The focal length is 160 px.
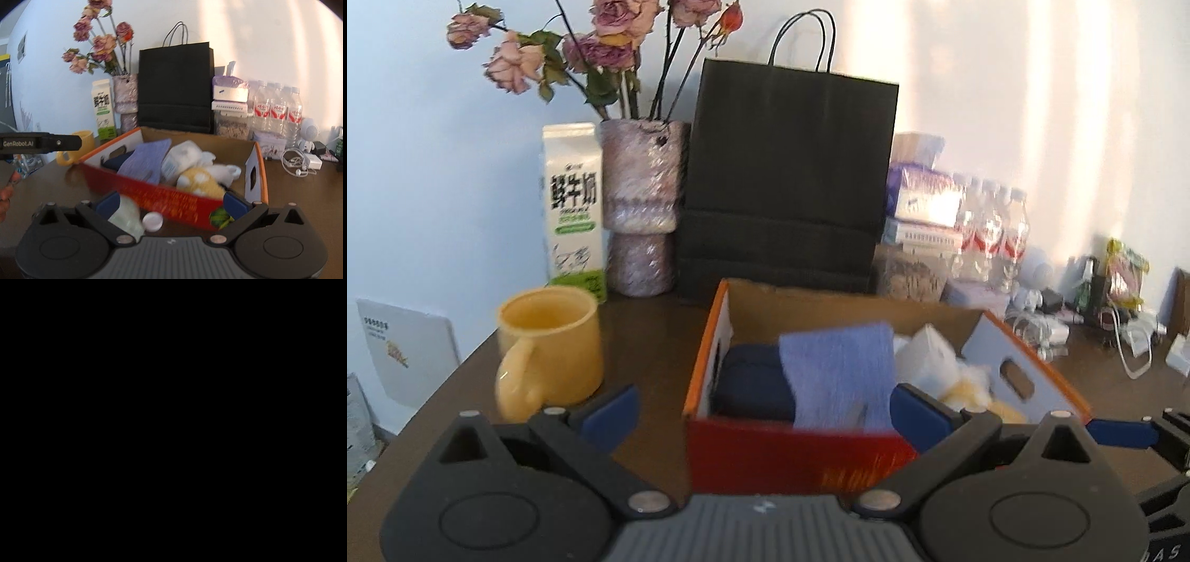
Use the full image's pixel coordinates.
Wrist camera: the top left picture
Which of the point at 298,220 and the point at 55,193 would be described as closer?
the point at 298,220

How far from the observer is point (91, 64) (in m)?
0.481

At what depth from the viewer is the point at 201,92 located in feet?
1.435

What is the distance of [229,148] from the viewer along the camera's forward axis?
380 millimetres

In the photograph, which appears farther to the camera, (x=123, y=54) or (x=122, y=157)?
(x=123, y=54)

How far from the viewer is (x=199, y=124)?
0.485 meters

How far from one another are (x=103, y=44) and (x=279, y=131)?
647mm

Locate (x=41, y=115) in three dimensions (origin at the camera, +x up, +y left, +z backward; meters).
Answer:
(0.368, 1.210, -1.065)

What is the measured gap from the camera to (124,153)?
403 millimetres

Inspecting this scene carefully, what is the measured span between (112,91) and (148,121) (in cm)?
19.0

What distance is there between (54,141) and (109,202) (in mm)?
107

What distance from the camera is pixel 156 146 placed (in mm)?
323

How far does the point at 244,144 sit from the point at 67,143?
1.180 ft

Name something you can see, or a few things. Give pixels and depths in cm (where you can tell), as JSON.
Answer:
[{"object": "white cap", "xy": [152, 221], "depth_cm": 22.6}, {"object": "small clear bottle", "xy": [128, 217]}]

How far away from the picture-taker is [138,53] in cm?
56.0

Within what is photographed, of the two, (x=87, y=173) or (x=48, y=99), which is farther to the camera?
(x=48, y=99)

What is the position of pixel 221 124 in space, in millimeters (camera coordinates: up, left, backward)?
(91, -148, -456)

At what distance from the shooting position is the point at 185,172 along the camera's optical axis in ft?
0.846
